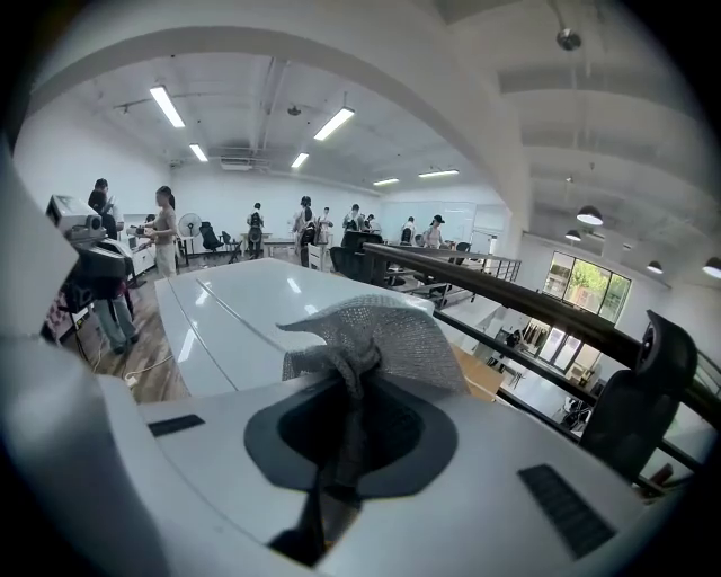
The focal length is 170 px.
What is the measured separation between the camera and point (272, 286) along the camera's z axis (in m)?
0.297

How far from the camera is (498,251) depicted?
389.5cm

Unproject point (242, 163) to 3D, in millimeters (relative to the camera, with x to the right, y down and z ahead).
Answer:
(-3486, -3668, 3806)

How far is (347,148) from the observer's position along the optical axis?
4.298m

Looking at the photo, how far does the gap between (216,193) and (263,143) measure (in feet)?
6.777

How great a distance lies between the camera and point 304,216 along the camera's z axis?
9.159 ft

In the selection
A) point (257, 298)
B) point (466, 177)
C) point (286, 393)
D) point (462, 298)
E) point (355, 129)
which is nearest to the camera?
point (286, 393)

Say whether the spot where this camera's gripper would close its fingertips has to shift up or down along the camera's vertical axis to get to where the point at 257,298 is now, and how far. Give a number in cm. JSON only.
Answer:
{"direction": "up", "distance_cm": 3.6}

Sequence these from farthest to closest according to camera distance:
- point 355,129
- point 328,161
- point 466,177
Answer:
point 328,161 → point 466,177 → point 355,129

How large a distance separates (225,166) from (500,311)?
10444 millimetres

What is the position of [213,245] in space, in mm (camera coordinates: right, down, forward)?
(-4347, -1260, 4064)

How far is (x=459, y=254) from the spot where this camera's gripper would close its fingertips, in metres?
2.291

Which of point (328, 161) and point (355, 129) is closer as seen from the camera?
point (355, 129)

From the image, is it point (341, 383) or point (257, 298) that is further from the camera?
point (257, 298)

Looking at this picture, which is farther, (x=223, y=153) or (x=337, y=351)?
(x=223, y=153)

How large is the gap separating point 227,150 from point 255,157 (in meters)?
0.873

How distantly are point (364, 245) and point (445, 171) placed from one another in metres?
4.067

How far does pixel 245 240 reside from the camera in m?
4.705

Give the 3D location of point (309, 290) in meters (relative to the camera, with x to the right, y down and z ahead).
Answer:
(-0.095, 0.005, 0.308)

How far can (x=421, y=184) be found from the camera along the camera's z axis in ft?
16.791

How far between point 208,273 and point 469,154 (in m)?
2.466

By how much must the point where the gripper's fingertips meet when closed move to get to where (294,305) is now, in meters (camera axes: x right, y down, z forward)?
(-0.092, -0.025, 0.141)

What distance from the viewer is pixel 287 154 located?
4.381 meters

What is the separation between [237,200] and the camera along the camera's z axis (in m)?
4.301

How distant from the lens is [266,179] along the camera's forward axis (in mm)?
4553

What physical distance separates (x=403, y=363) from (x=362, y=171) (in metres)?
7.324

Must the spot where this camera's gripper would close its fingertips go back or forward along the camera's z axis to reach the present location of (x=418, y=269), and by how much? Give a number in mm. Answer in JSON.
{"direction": "forward", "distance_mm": 783}
